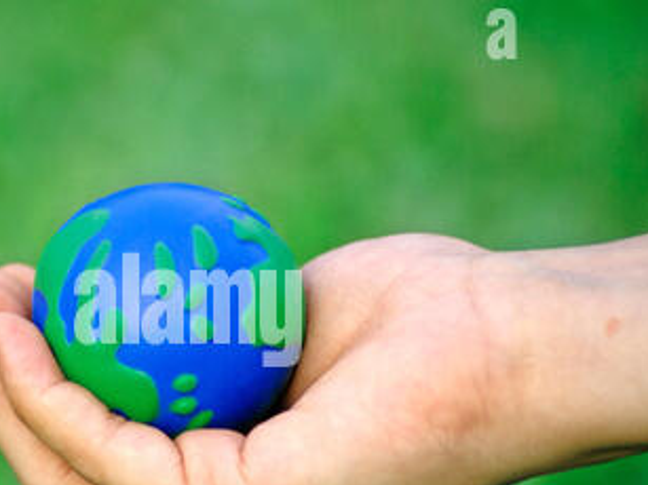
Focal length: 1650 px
To fit around the globe @ (172,306), the fingers should spread 2.5 in.
